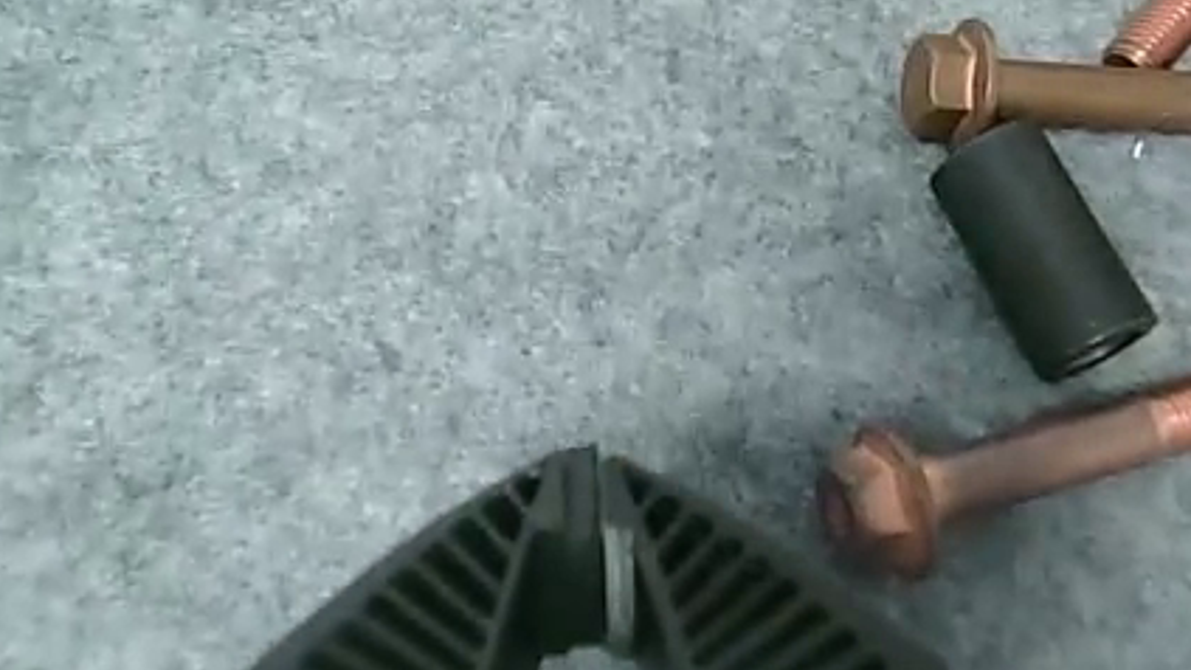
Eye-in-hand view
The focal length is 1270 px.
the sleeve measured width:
1.8 cm
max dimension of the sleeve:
3.5 cm
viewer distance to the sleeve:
17.6 cm
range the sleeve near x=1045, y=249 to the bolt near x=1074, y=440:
2.6 cm
